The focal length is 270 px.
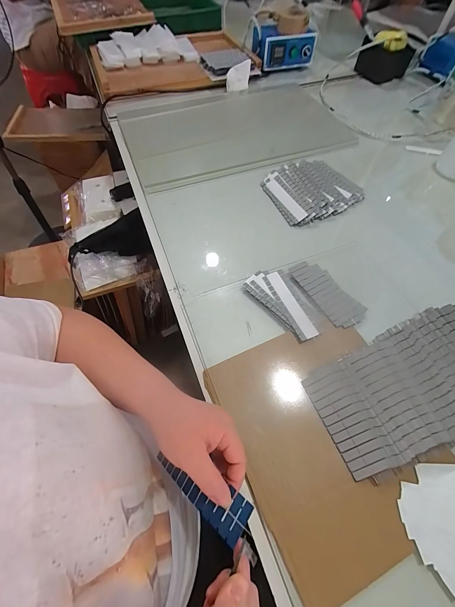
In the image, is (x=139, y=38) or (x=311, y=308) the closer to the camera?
(x=311, y=308)

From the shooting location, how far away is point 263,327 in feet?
1.36

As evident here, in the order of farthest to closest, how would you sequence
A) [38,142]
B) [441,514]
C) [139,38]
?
1. [38,142]
2. [139,38]
3. [441,514]

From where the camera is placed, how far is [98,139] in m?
1.27

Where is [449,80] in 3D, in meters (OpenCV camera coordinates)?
(0.494, -0.495, 0.593)

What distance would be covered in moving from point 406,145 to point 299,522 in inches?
32.81

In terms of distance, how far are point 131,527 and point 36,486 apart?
0.311 feet

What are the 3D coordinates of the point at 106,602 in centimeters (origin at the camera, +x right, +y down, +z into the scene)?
(-8.7, 21.5, 19.1)

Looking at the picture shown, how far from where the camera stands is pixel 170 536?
29.3 centimetres

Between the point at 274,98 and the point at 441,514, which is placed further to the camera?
the point at 274,98

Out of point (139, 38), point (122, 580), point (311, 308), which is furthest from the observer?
point (139, 38)

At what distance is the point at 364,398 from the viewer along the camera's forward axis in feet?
1.11

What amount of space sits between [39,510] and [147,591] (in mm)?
121

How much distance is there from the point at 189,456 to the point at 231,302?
0.792ft

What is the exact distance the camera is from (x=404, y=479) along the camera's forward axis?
0.32 m

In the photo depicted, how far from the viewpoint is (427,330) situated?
0.35 meters

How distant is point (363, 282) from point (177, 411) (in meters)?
0.39

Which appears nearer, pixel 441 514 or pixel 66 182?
pixel 441 514

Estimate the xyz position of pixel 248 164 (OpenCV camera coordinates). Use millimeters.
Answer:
(48, -316, 607)

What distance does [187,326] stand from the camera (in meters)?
0.42

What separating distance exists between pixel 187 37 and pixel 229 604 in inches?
54.61

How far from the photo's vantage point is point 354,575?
0.27 metres

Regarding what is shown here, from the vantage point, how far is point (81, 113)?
54.42 inches
